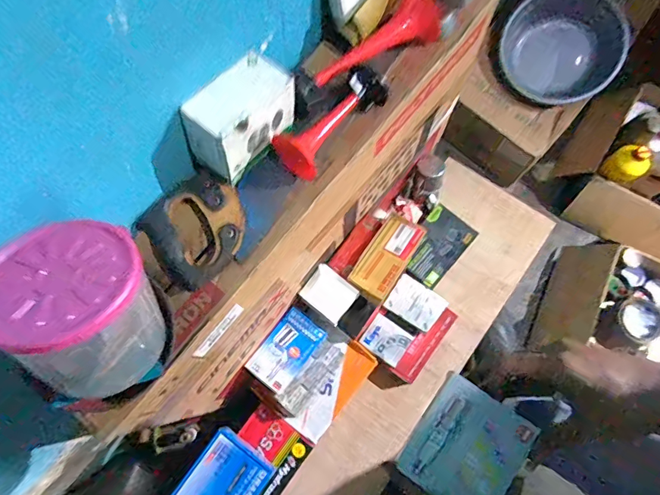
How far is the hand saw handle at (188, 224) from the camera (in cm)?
52.7
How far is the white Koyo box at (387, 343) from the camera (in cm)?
99.5
